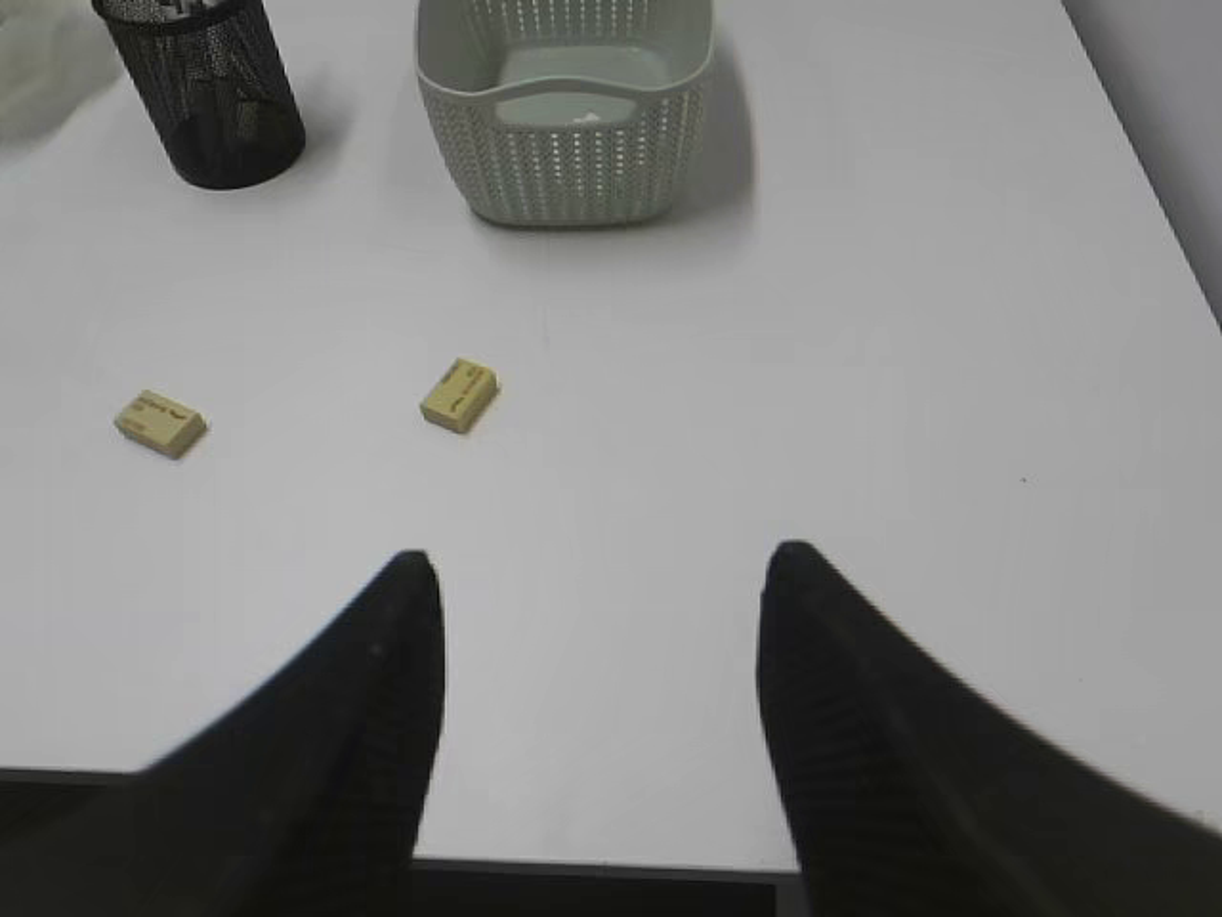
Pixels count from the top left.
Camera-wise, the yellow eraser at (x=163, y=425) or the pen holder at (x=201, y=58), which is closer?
The yellow eraser is in front.
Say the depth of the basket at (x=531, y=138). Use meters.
It's roughly 0.437 meters from the lens.
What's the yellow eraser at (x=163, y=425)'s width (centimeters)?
Around 2.3 centimeters across.
